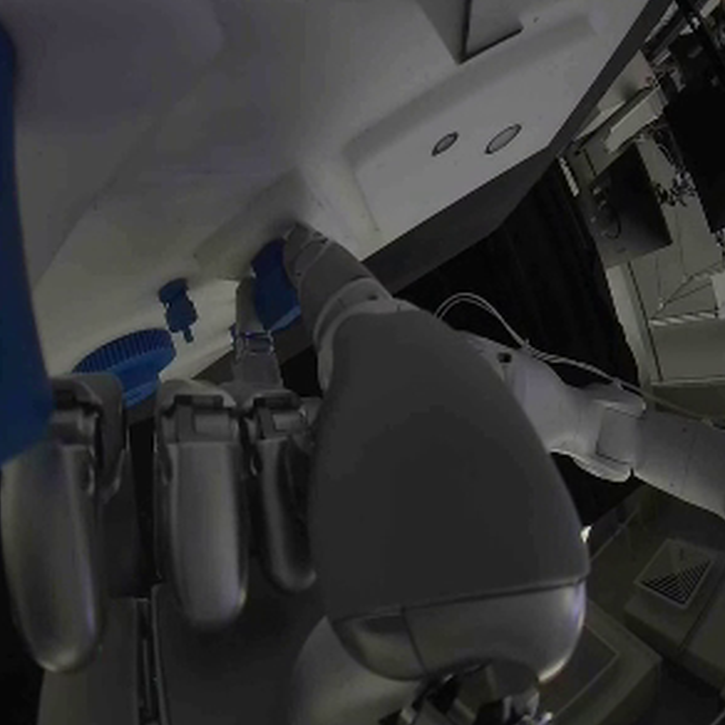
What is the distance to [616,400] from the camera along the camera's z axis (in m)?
0.457

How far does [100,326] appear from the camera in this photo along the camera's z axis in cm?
11.6

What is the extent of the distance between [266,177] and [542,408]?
17.33 inches

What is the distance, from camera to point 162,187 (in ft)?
0.248

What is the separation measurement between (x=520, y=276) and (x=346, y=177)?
4.260 ft

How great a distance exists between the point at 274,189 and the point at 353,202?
2.24 inches

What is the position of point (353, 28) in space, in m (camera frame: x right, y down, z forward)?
(0.000, -0.065, 0.065)

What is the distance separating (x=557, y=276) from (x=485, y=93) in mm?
1353

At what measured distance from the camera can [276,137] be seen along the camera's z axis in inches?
3.43

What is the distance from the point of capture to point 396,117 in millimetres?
108

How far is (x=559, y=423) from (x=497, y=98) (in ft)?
1.391

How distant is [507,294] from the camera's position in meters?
1.257

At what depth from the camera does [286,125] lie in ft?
0.278

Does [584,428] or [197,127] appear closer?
[197,127]

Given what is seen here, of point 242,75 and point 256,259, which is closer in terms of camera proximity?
point 242,75

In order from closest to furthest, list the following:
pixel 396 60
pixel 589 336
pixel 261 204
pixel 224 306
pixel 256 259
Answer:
pixel 396 60 < pixel 261 204 < pixel 256 259 < pixel 224 306 < pixel 589 336

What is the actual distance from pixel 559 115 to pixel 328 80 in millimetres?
191

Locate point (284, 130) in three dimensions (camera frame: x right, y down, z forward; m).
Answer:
(-0.022, -0.055, 0.086)

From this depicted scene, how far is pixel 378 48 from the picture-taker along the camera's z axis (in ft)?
0.246

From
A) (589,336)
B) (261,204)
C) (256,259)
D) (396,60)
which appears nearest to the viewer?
(396,60)

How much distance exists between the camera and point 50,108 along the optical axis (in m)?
0.028

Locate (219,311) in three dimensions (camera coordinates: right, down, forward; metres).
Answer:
(-0.089, -0.026, 0.194)

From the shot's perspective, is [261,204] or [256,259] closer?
[261,204]
